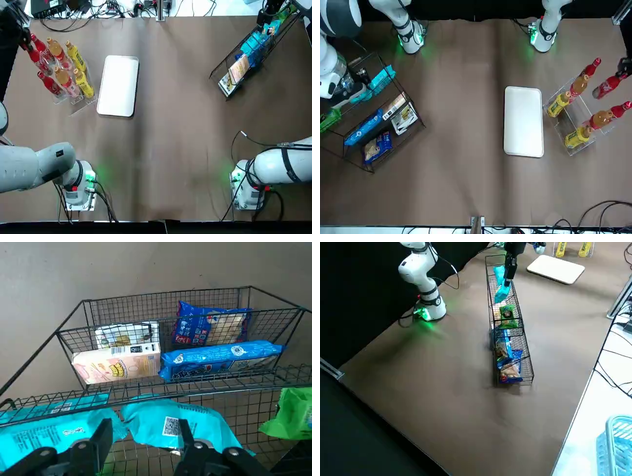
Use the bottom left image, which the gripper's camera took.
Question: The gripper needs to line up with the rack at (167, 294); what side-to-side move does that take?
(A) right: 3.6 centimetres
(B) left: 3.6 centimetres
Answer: A

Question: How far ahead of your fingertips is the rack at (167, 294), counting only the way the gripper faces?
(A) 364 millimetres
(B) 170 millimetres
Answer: A

